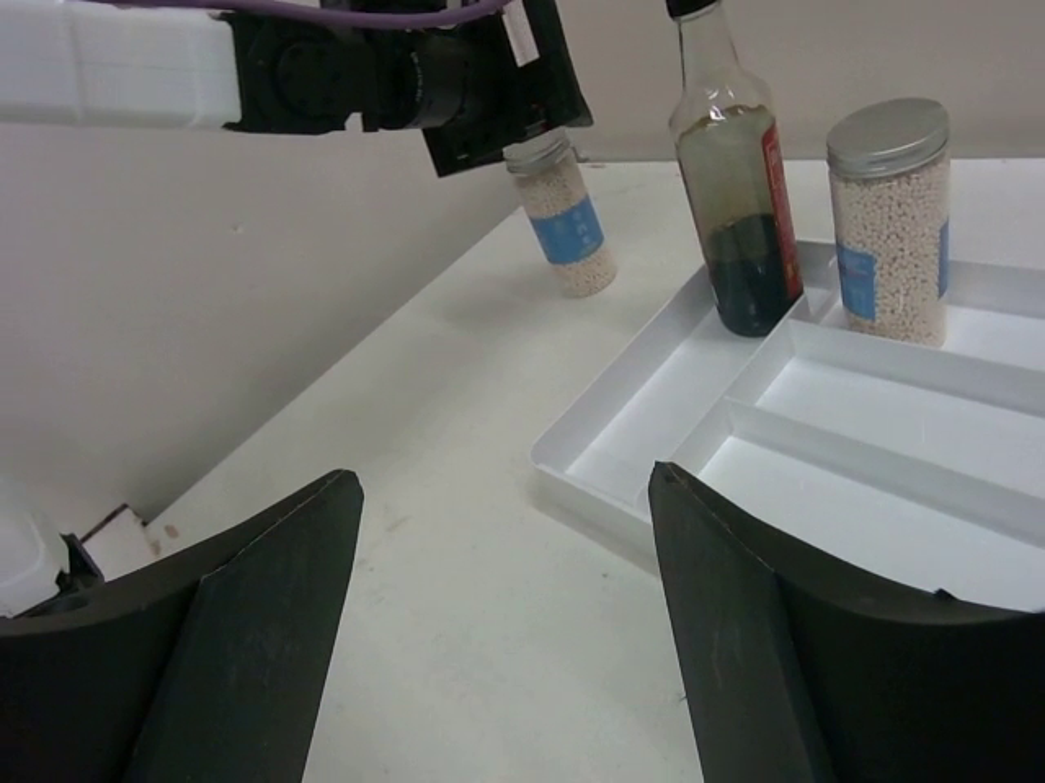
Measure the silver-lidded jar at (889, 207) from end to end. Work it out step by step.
Physical size ≈ 13.6 cm
Opposite edges: (889, 101), (889, 336)
Size in the image = 336 - 101 = 235 px
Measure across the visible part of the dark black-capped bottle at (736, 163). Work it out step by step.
Physical size ≈ 5.9 cm
Opposite edges: (683, 174), (779, 155)
Size in the image = √((779 - 683)² + (174 - 155)²) = 98 px
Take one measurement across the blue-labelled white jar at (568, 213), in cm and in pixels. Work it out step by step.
Physical size ≈ 5.8 cm
Opposite edges: (533, 227), (593, 204)
Size in the image = √((593 - 533)² + (227 - 204)²) = 64 px
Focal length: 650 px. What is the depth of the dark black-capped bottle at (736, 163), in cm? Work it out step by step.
Distance = focal length · physical size / size in the image = 650 · 5.9 / 98 = 39.1 cm
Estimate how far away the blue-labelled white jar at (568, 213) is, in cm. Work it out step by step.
Distance = focal length · physical size / size in the image = 650 · 5.8 / 64 = 58.9 cm
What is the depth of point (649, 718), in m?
0.320
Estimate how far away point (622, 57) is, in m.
0.760
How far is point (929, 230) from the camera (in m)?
0.348
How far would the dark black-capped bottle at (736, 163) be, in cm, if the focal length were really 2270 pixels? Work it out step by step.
Distance = focal length · physical size / size in the image = 2270 · 5.9 / 98 = 136.7 cm
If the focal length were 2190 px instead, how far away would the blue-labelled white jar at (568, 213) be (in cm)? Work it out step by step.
Distance = focal length · physical size / size in the image = 2190 · 5.8 / 64 = 198.5 cm
